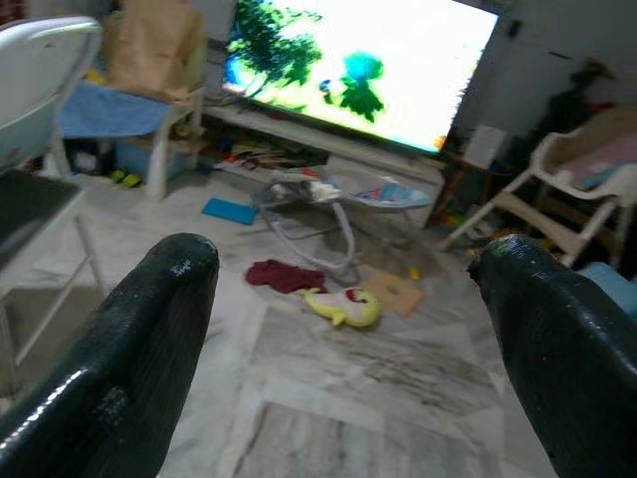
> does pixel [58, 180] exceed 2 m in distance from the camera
No.
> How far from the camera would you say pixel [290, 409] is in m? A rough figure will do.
0.99
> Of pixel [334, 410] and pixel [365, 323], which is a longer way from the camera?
pixel [365, 323]
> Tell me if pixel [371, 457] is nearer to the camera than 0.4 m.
No.
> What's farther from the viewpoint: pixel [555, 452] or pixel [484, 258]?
pixel [484, 258]
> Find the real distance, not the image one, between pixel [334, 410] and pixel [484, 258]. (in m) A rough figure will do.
1.03
